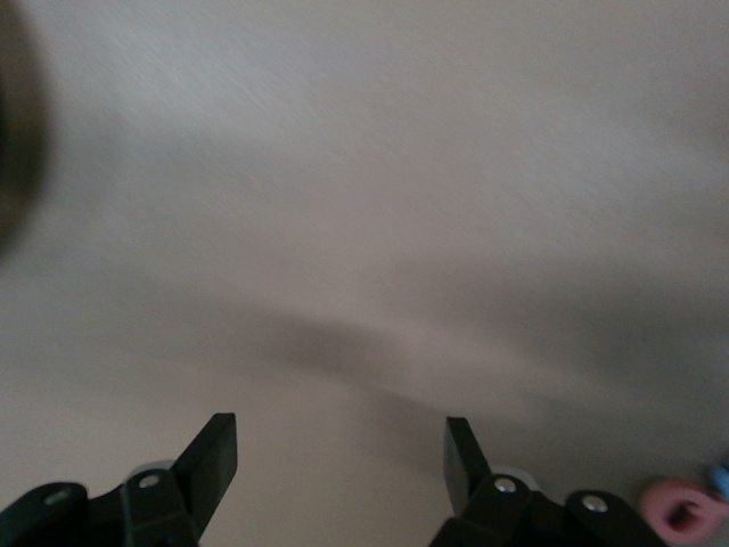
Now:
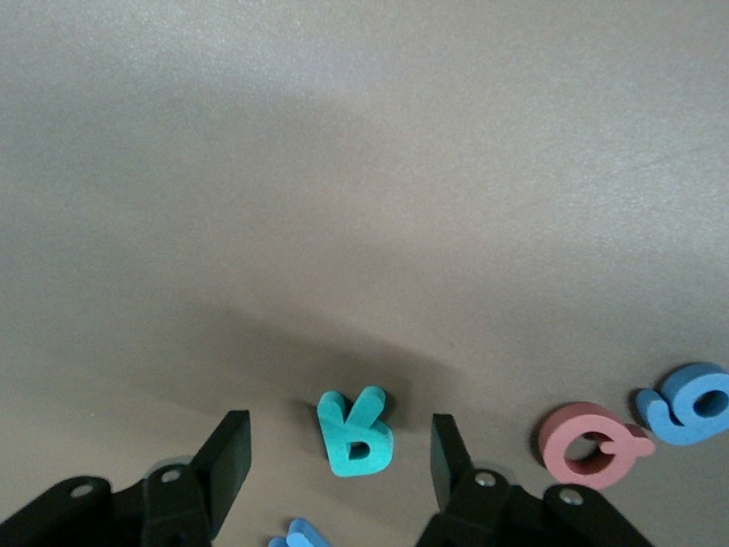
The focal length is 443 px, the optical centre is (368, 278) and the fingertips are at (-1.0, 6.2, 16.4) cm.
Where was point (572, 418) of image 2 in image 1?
[667, 490]
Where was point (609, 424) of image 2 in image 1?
[695, 494]
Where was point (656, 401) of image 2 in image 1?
[724, 475]
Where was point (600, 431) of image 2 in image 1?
[689, 499]
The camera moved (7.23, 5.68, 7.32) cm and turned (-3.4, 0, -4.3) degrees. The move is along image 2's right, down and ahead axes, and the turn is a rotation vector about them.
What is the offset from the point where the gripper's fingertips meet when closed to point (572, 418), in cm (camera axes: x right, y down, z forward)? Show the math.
Same point in image 1: (667, 490)
Lens distortion: small
Corrected for the turn = (667, 490) rotated by (3.4, 0, 4.3) degrees = (644, 480)
Disparity in x = 644 − 572 = 72 px
Pixels from centre = 644 − 368 = 276 px
Depth = (focal length × move right − pixels from centre × move ahead) / disparity = (443 × 7.23 − 276 × 7.32) / 72 = (3202.89 − 2020.32) / 72 = 1182.57 / 72 = 16.4 cm
Right of the camera = (x − centre x) × depth / focal length = (572 − 368) × 16.4 / 443 = 7.6 cm
Down from the camera = (y − centre y) × depth / focal length = (418 − 278) × 16.4 / 443 = 5.2 cm
Offset = (right, down, depth) − fingertips = (7.6, 5.2, 16.4) − (-1.0, 6.2, 16.4) = (8.6, -1.0, 0.0) cm
Between the fingers? no
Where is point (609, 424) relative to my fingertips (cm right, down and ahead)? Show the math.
Same point in image 1: (695, 494)
Lens distortion: small
Corrected for the turn = (695, 494) rotated by (3.4, 0, 4.3) degrees = (670, 485)
Disparity in x = 670 − 609 = 61 px
Pixels from centre = 670 − 368 = 302 px
Depth = (focal length × move right − pixels from centre × move ahead) / disparity = (443 × 7.23 − 302 × 7.32) / 61 = (3202.89 − 2210.64) / 61 = 992.25 / 61 = 16.3 cm
Right of the camera = (x − centre x) × depth / focal length = (609 − 368) × 16.3 / 443 = 8.9 cm
Down from the camera = (y − centre y) × depth / focal length = (424 − 278) × 16.3 / 443 = 5.4 cm
Offset = (right, down, depth) − fingertips = (8.9, 5.4, 16.3) − (-1.0, 6.2, 16.4) = (9.9, -0.8, -0.1) cm
Between the fingers? no
